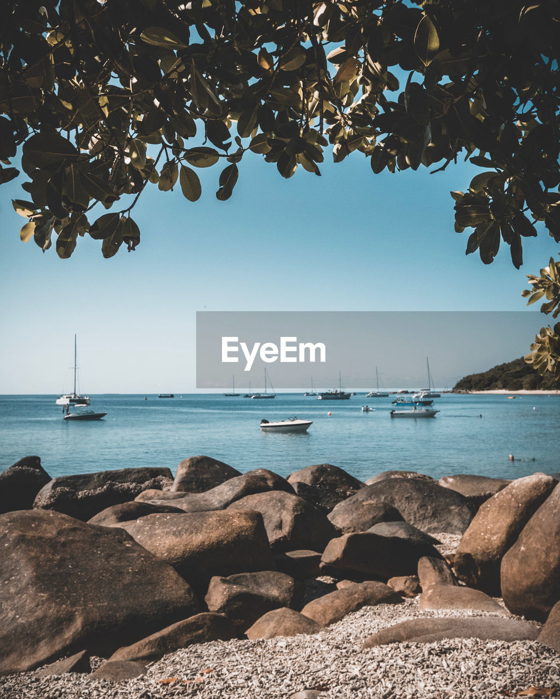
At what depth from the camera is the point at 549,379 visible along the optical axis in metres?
3.42

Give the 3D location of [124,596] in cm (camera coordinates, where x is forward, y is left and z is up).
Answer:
(461, 152, -241)

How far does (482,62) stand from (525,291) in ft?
7.57

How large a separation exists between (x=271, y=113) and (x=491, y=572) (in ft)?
19.9

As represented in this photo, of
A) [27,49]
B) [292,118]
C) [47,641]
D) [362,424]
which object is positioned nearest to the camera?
[27,49]

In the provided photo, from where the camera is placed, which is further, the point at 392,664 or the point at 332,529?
the point at 332,529

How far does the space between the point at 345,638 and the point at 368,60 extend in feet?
14.5

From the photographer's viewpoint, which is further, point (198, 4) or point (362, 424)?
point (362, 424)

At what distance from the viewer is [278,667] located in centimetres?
349

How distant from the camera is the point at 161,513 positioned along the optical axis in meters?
7.05

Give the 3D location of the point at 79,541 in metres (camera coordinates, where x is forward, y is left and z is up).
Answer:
(5.05, 2.15, -2.05)

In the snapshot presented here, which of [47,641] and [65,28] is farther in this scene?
[47,641]

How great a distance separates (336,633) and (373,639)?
864mm

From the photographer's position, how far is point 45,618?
4234mm

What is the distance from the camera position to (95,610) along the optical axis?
14.4 ft

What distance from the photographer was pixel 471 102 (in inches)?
97.7

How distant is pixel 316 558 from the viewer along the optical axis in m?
6.99

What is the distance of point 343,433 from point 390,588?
4000 cm

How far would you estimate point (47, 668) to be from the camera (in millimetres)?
3895

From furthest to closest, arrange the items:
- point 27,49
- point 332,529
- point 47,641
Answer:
1. point 332,529
2. point 47,641
3. point 27,49

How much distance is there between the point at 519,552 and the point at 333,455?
24.9m

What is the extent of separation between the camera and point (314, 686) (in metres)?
3.09

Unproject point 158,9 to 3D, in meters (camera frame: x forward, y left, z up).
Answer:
(1.64, 0.42, 1.18)
